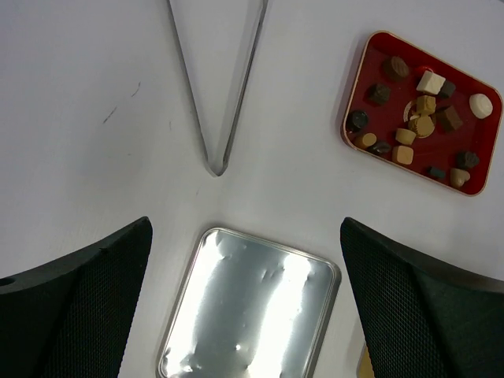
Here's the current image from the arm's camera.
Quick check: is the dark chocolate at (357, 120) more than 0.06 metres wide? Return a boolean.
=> False
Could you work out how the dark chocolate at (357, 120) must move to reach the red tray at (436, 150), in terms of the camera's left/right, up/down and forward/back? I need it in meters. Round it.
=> 0.13 right, 0.03 down, 0.05 forward
